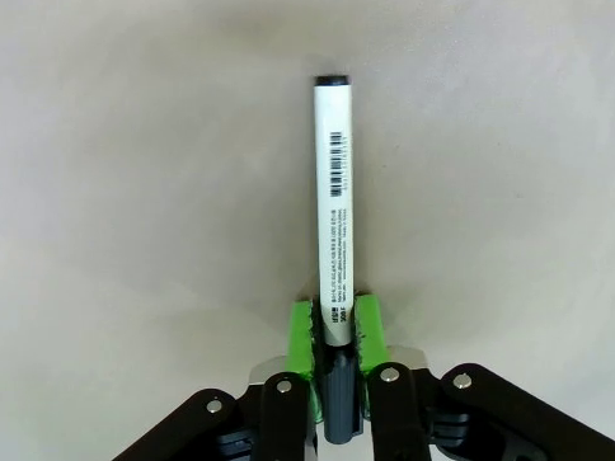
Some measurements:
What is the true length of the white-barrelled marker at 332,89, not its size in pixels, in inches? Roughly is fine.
About 3 in.
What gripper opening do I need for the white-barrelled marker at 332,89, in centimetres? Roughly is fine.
Something like 1 cm.
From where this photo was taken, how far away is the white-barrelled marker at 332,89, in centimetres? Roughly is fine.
Looks like 13 cm.
